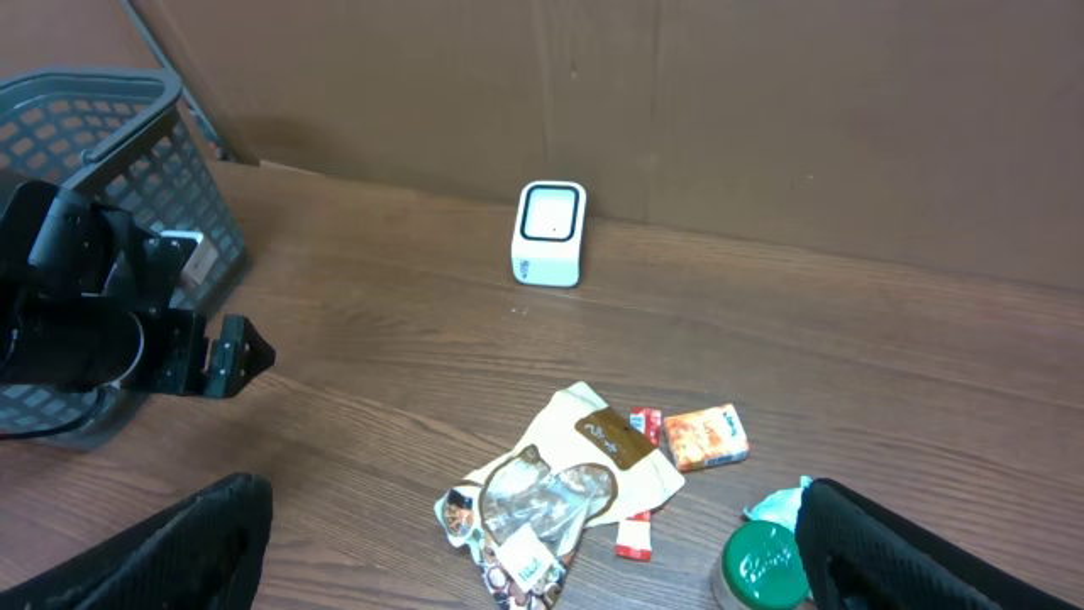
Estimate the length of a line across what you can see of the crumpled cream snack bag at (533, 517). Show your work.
Actual size ≈ 20.6 cm
Edge pixels: (480, 567), (633, 425)
Apparent size = sqrt((633 - 480)^2 + (567 - 425)^2) = 209 px
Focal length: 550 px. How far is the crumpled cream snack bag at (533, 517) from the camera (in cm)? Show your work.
Distance from the camera = focal length * actual size / apparent size = 550 * 20.6 / 209 = 54.2 cm
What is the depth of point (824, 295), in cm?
68.2
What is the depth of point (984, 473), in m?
0.53
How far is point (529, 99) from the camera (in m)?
0.72
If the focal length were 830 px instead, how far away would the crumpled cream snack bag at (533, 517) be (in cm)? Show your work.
Distance from the camera = focal length * actual size / apparent size = 830 * 20.6 / 209 = 81.8 cm
